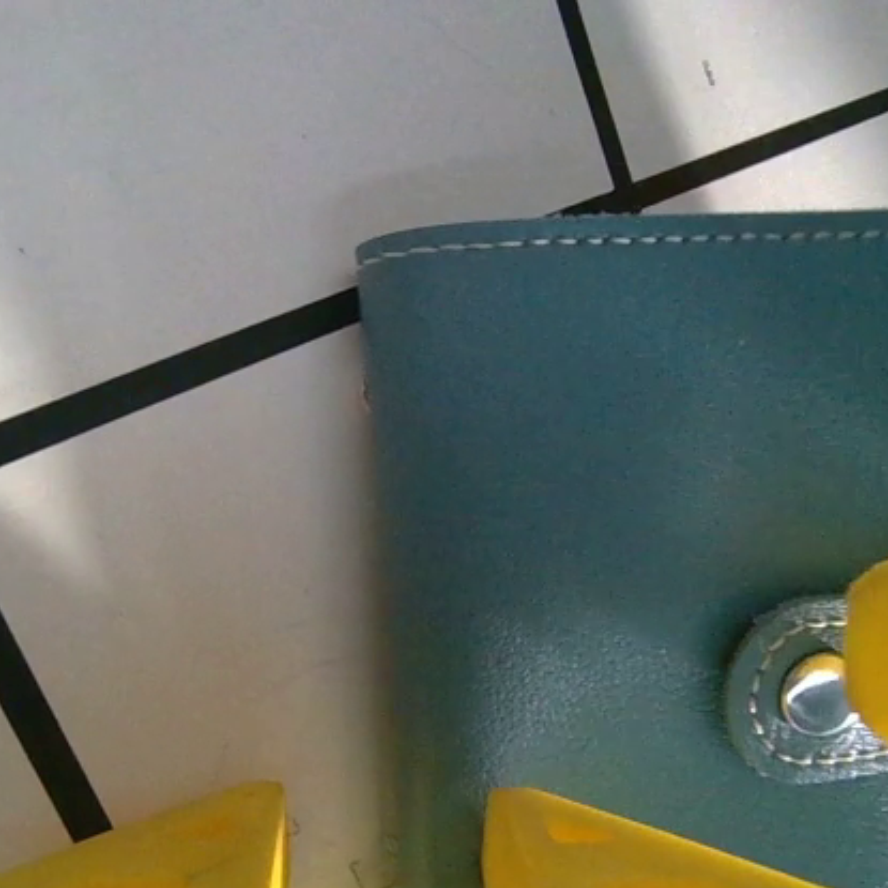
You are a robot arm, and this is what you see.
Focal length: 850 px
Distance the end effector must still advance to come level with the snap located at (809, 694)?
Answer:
0.010m from the fingertips.
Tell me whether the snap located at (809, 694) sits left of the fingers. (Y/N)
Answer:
N.
